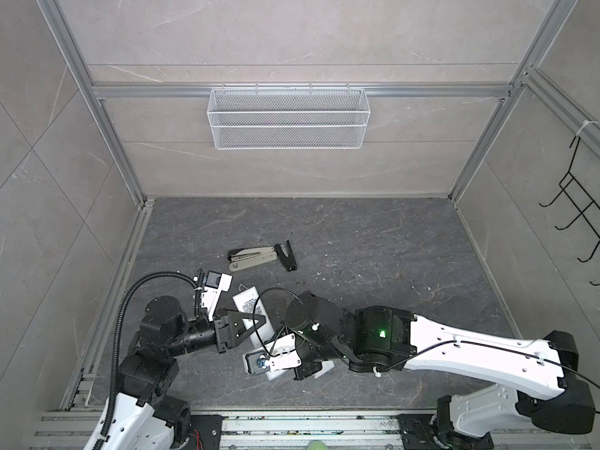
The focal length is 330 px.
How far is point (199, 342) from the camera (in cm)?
60.0
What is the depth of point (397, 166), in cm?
116.0
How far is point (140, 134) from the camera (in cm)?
106.7
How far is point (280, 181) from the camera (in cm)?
121.5
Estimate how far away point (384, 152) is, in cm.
113.0
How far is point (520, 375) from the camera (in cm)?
40.7
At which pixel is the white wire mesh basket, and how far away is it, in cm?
(333, 122), 89.9 cm
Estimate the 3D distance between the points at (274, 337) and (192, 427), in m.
0.371
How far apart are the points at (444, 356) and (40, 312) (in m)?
0.839
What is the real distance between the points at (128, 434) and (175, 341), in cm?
14.3
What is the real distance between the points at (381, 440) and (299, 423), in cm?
18.7
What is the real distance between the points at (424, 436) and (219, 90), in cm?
99.7
